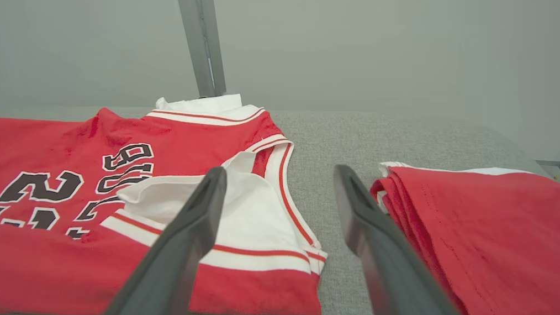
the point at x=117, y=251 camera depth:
7 inches
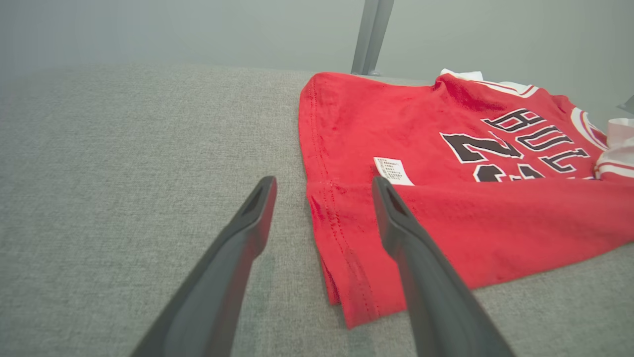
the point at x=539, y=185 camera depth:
8 inches
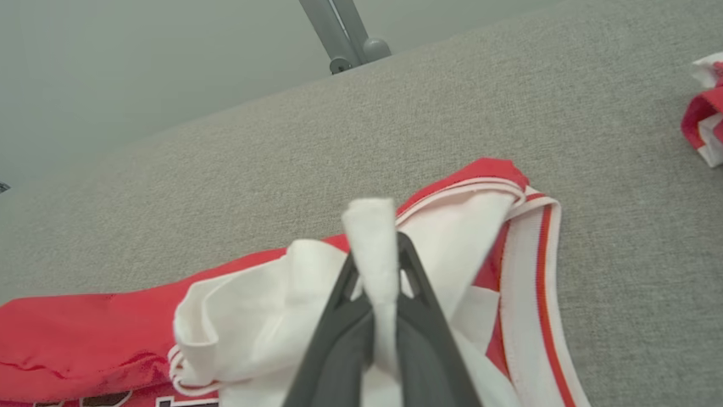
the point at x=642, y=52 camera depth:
9 inches
